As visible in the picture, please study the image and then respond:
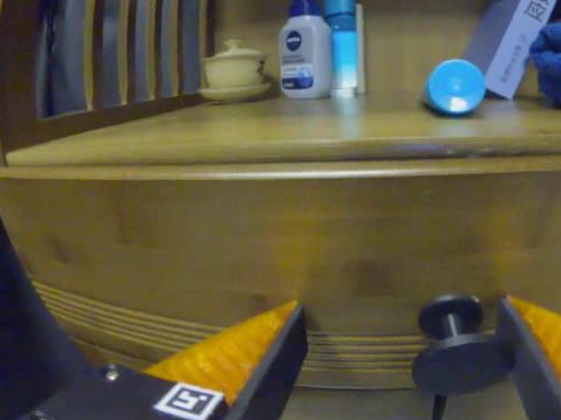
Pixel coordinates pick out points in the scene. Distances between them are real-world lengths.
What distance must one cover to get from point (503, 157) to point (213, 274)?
0.421ft

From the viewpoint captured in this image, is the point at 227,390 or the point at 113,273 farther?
the point at 113,273

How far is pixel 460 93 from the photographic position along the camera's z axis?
170 millimetres

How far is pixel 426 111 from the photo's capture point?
0.669 ft

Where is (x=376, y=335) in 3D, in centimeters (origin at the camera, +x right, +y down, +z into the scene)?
(3.8, 6.3, 15.0)

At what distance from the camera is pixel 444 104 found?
0.174 metres

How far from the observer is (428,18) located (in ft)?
1.254

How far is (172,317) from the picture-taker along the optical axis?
175 mm

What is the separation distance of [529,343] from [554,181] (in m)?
0.068

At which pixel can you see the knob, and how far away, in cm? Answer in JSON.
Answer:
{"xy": [452, 346], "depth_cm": 10.7}

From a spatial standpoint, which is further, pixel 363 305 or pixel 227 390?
pixel 363 305

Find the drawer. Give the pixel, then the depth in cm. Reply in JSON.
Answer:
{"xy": [393, 245], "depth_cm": 13.1}

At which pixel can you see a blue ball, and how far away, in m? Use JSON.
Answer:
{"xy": [455, 86], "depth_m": 0.171}

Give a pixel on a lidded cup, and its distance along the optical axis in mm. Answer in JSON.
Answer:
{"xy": [234, 69], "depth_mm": 378}

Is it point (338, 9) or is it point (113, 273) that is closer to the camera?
point (113, 273)

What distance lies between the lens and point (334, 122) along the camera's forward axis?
18.2 cm

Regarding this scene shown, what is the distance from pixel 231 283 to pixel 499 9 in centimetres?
39.4

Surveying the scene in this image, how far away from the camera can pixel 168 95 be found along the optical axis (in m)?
0.385

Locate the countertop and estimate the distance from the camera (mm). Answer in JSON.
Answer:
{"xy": [303, 137], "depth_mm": 143}

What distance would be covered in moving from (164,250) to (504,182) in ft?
0.460

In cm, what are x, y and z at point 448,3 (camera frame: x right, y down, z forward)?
(19.5, -30.3, 36.8)

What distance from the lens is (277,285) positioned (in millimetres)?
150
